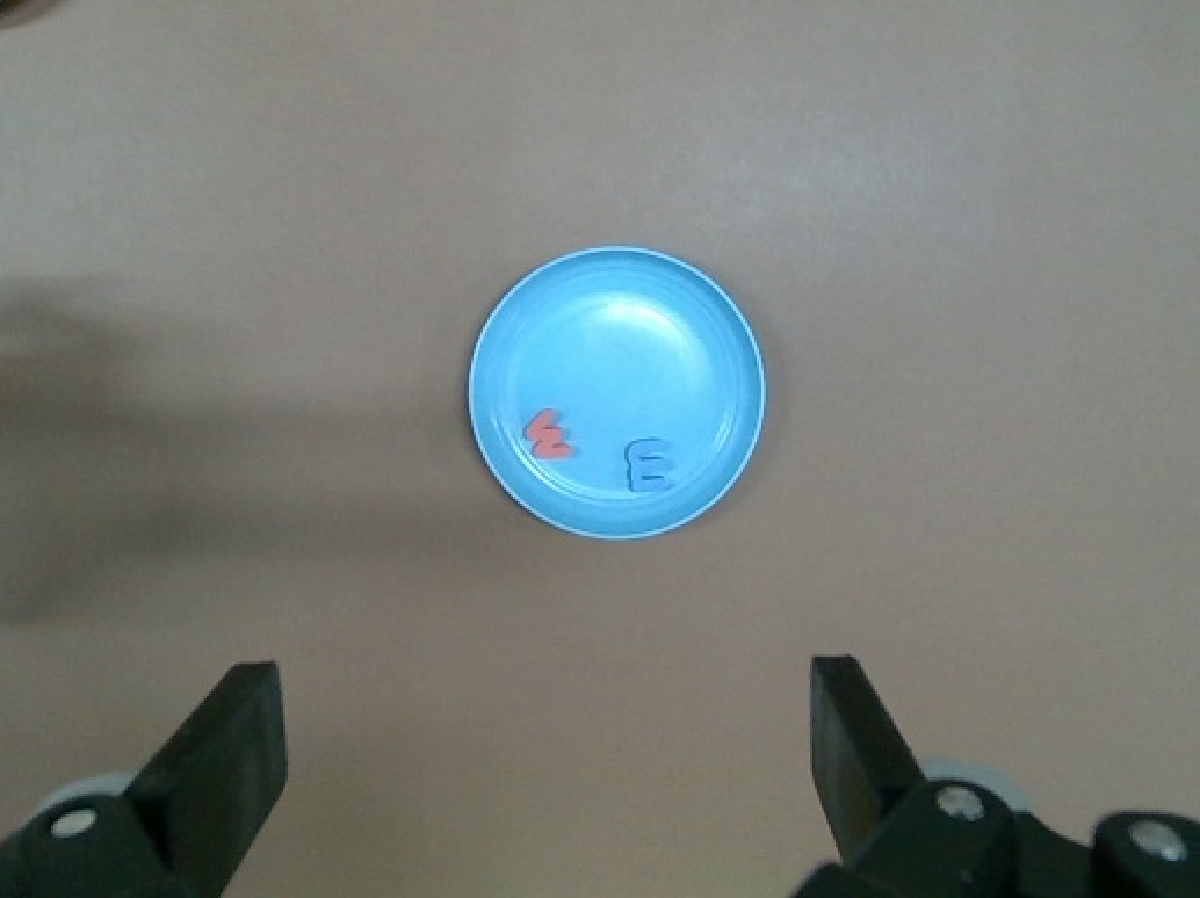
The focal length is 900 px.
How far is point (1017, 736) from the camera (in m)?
0.642
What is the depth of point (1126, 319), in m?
0.616
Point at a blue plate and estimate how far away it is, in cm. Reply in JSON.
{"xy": [616, 374], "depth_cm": 61.8}
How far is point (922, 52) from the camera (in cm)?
60.4
